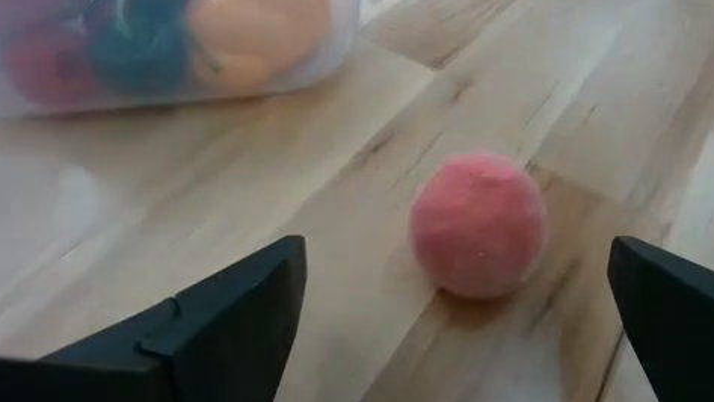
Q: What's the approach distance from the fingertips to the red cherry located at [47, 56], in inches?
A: Around 1.5 inches forward.
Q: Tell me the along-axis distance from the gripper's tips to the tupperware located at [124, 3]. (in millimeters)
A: 40 millimeters or so.
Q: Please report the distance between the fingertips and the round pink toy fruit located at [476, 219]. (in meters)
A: 0.011 meters, roughly.
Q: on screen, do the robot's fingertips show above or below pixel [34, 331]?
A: The robot's fingertips appear above pixel [34, 331] in the picture.
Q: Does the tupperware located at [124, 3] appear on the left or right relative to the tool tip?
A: Left, as far as I can tell.
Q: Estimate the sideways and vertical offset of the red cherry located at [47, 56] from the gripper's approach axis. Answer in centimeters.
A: Go 11.2 centimeters to the left and 4.1 centimeters up.
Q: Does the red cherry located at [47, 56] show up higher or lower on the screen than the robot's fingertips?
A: In the image, the red cherry located at [47, 56] appears higher than the robot's fingertips.
